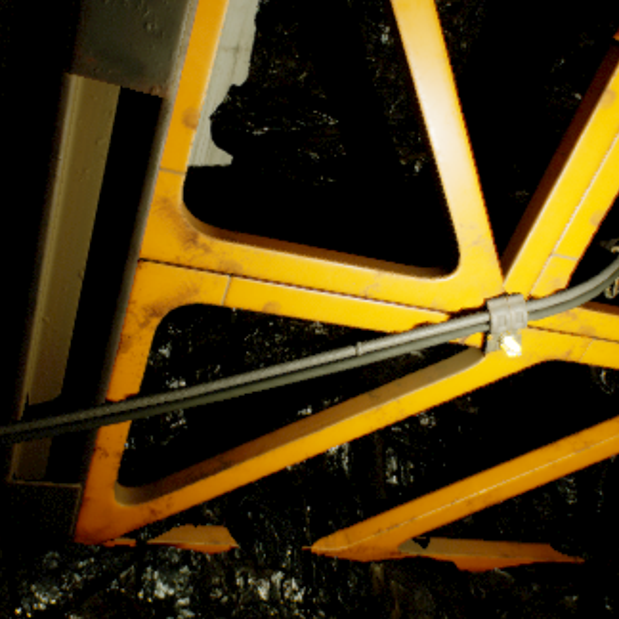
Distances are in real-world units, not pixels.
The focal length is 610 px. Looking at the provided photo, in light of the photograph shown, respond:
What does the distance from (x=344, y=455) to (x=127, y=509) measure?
187cm

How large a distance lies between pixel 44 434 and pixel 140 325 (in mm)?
867

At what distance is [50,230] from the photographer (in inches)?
113

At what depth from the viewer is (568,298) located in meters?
3.78

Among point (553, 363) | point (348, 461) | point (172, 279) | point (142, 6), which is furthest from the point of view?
point (553, 363)

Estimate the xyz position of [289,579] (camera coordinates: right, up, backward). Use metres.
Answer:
(-0.16, -1.89, -4.67)

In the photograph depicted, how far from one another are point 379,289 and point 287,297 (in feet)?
1.75

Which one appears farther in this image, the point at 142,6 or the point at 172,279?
the point at 172,279

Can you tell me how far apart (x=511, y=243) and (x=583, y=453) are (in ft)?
6.58

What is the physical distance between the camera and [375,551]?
4.97 meters

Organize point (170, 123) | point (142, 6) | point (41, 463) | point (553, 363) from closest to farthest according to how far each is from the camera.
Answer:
point (142, 6), point (170, 123), point (41, 463), point (553, 363)

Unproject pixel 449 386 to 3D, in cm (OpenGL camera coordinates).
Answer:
(90, -47, -411)

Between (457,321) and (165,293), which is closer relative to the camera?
(165,293)

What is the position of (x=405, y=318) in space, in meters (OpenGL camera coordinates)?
(0.57, -0.03, -3.70)

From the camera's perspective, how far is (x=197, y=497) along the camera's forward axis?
4232mm

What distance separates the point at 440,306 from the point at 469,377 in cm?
65

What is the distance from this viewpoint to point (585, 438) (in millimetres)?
4848

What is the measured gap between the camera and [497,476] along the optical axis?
16.0 feet

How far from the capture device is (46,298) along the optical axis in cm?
328

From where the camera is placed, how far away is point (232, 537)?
4642mm

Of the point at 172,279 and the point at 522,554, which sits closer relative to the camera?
the point at 172,279

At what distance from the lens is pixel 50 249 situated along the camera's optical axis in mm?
3085

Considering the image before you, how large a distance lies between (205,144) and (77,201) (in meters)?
1.71
